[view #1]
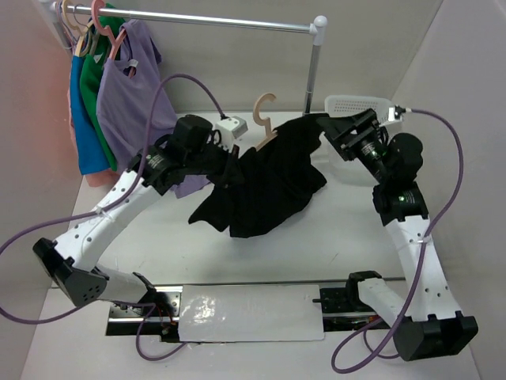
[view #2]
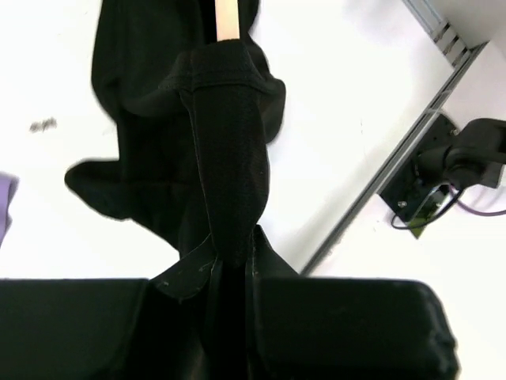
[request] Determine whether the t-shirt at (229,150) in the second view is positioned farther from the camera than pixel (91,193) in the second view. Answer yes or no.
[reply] No
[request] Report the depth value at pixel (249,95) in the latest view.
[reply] The camera is 9.5 centimeters from pixel (249,95) in the latest view.
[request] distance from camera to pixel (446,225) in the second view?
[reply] That's 55.3 centimeters.
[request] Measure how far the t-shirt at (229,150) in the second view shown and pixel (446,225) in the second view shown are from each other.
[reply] Just about 58.3 centimeters.
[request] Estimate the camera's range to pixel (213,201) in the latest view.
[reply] Its depth is about 9.9 centimeters.
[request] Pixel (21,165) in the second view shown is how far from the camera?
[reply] Looks like 36.4 centimeters.
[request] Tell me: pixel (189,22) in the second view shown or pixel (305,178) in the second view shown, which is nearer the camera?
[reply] Pixel (189,22) in the second view shown.
